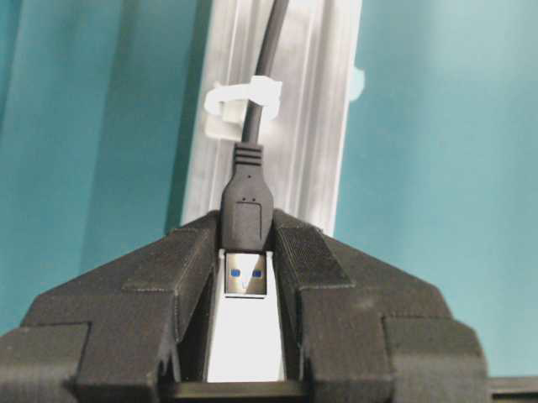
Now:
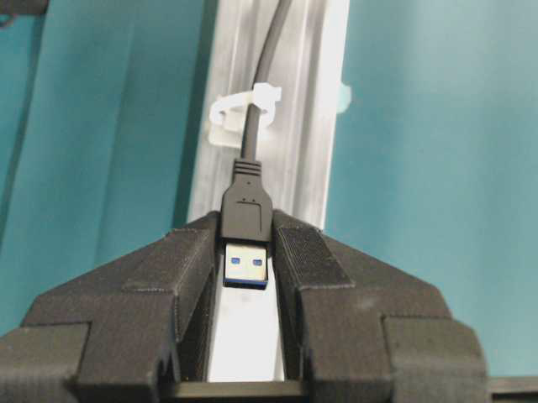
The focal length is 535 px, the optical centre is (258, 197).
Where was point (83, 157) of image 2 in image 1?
[68, 149]
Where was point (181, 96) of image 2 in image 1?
[175, 82]
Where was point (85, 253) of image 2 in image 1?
[70, 255]
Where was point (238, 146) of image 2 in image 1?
[238, 139]
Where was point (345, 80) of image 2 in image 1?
[358, 64]
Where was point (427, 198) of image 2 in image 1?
[446, 196]
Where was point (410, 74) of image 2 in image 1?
[429, 57]
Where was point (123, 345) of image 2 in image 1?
on the gripper
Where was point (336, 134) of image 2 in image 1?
[347, 125]
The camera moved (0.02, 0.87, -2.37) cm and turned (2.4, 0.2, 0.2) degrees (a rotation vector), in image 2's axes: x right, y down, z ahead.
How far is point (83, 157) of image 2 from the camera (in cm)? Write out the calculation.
Match in image 1: (68, 149)
Lens distortion: small
With the camera's turn undone = (68, 149) rotated by (-2.4, -0.2, -0.2) degrees = (66, 172)
Disparity in x = 66 - 83 = -17 px
Pixels from centre = 66 - 258 = -192 px
Depth = (focal length * move right - pixels from centre * move ahead) / disparity = (535 * 0.02 - (-192) * (-2.37)) / (-17) = (10.7 - 455.04) / (-17) = -444.34 / (-17) = 26.1 cm
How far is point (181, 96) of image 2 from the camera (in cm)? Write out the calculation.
Match in image 1: (175, 82)
Lens distortion: small
With the camera's turn undone = (175, 82) rotated by (-2.4, -0.2, -0.2) degrees = (173, 105)
Disparity in y = 105 - 96 = 9 px, too small to triangulate
Estimated depth: about 26.3 cm
